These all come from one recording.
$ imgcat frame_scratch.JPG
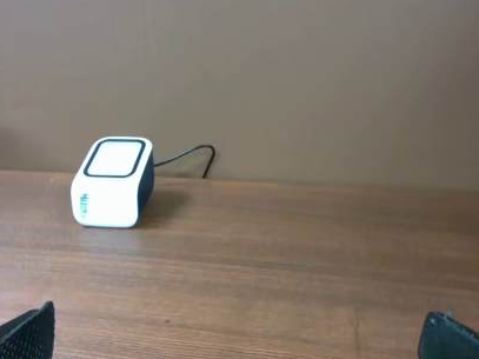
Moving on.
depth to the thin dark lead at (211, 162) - 63 centimetres
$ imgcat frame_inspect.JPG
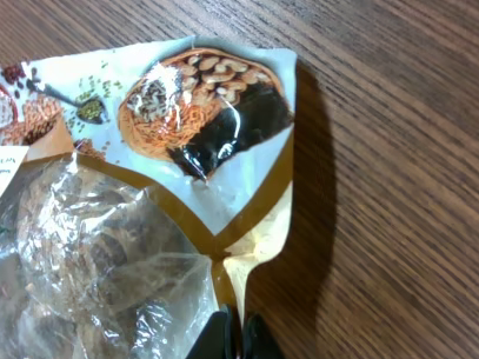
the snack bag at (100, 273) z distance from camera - 10 centimetres
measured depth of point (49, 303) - 11 centimetres
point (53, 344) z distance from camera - 11 centimetres
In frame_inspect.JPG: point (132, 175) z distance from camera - 10 centimetres
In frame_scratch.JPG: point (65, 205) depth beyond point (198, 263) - 13 centimetres
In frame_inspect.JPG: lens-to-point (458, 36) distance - 9 centimetres
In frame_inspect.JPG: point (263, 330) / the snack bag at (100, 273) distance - 5 centimetres
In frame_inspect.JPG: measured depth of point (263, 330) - 8 centimetres
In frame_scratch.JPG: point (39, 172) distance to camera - 67 centimetres
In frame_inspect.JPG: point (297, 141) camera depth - 11 centimetres
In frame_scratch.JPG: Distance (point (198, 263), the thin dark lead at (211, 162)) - 24 centimetres
